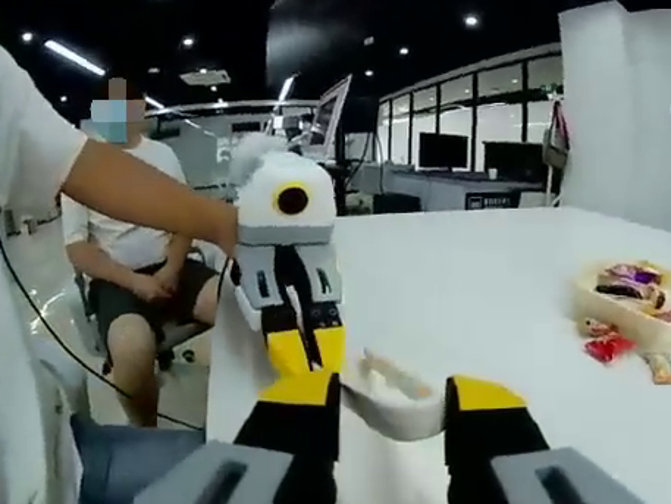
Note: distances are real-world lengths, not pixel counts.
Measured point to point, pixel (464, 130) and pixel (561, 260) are 434 centimetres apart.
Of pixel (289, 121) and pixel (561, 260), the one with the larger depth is pixel (289, 121).
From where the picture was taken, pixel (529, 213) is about 80 centimetres away.
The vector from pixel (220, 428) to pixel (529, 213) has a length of 95 centimetres.
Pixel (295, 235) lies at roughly 24 centimetres from the camera.
